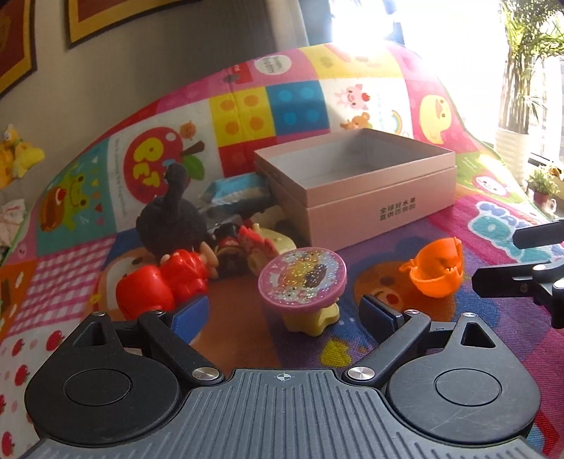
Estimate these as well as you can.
Of the pair point (246, 219) and point (231, 19), the one farther out is point (231, 19).
The distance from point (246, 219) to point (97, 304) is 20 cm.
Comparing how far point (97, 144) and point (97, 304) are from the camera, the farther is point (97, 144).
From where the picture was taken, point (194, 215) is about 26 cm away.
